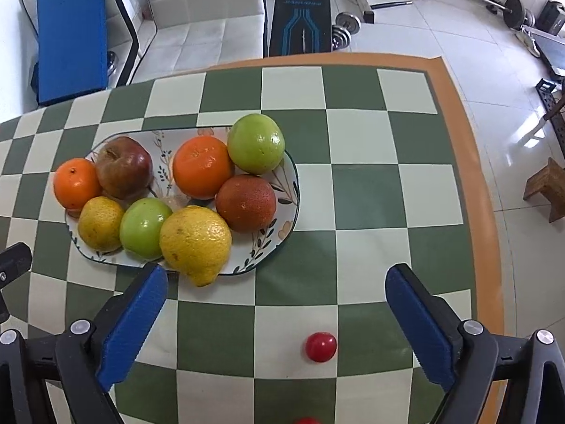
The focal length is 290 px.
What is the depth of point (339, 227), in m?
0.286
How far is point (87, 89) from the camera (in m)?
0.747
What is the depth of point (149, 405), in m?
0.220
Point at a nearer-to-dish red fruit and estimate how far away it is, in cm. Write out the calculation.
Location: (244, 200)
Endpoints: (228, 180), (266, 225)
Apparent size = √((266 − 228)² + (225 − 180)²) = 59 px
Actual size ≈ 5.1 cm
Depth = focal length × actual size ÷ apparent size = 290 × 5.1 ÷ 59 = 25.1 cm
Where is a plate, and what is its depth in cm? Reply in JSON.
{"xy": [249, 249], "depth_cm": 26.9}
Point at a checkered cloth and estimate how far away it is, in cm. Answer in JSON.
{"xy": [218, 385], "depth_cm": 23.1}
